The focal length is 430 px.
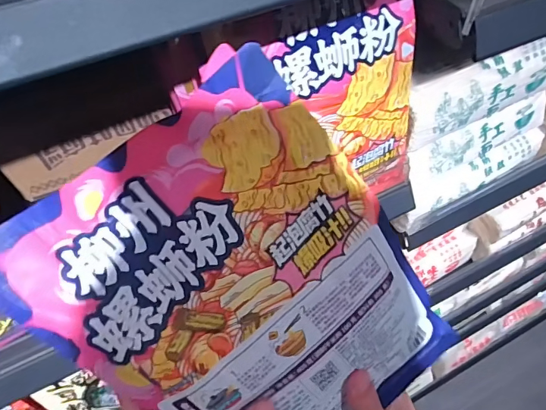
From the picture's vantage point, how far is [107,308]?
9.12 inches

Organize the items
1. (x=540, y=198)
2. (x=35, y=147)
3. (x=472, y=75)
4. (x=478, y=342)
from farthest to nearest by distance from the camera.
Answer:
(x=478, y=342) > (x=540, y=198) > (x=35, y=147) > (x=472, y=75)

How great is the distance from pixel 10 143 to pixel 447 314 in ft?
2.970

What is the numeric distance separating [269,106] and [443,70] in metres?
0.264

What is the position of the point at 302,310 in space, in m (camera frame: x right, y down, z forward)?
(0.018, 0.062, 0.248)

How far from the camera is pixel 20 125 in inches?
17.88

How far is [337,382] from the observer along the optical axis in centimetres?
27.3

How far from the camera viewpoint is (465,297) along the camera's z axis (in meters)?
0.967

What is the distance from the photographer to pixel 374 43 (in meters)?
0.357

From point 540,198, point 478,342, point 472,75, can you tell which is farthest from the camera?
point 478,342

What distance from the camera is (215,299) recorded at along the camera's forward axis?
9.48 inches

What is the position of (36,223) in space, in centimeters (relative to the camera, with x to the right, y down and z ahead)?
(-11.5, 1.0, 22.7)

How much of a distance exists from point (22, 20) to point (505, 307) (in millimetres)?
1358

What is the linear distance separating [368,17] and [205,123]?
7.63 inches

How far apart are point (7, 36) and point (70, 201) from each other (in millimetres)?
77

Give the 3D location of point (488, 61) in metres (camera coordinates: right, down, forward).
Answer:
(0.233, -0.154, 0.443)

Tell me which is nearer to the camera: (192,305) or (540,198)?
(192,305)

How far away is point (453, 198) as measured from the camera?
523 mm

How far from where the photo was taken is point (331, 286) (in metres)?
0.250

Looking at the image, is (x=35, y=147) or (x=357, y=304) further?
(x=35, y=147)

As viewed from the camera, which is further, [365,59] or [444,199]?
[444,199]

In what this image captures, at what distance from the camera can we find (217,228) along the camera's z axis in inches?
9.46

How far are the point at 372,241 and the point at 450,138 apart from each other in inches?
10.76
